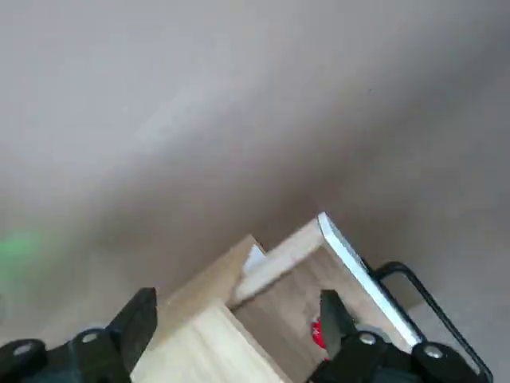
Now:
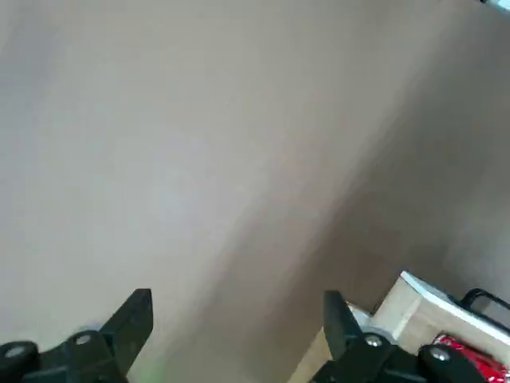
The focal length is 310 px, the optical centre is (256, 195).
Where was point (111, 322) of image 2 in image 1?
on the gripper
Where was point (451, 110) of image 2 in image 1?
[476, 55]
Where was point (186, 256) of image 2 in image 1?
[93, 116]
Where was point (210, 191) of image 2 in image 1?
[147, 45]
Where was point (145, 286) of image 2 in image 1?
[37, 134]
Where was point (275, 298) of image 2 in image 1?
[176, 206]
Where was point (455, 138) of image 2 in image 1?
[464, 94]
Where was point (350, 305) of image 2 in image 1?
[256, 247]
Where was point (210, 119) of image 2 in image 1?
out of view
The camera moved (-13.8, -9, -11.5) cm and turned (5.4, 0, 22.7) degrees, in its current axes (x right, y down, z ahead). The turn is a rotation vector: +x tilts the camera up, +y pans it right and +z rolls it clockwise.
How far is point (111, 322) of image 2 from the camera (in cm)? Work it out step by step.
Same point in image 1: it moves with the camera, so can't triangulate
Depth: about 11.0 cm
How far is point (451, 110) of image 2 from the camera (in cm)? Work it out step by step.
Same point in image 1: (476, 55)
Lens distortion: small
Without the rotation = (476, 55) rotated by (-5.4, 0, -22.7) degrees = (403, 19)
Parallax in y = 19 - 110 = -91 px
Pixels from centre = 19 - 195 = -176 px
Depth = (focal length * move down - pixels from centre * move ahead) / parallax = (310 * (-9) - (-176) * (-11.5)) / (-91) = (-2790 - 2024) / (-91) = -4814 / (-91) = 52.9 cm
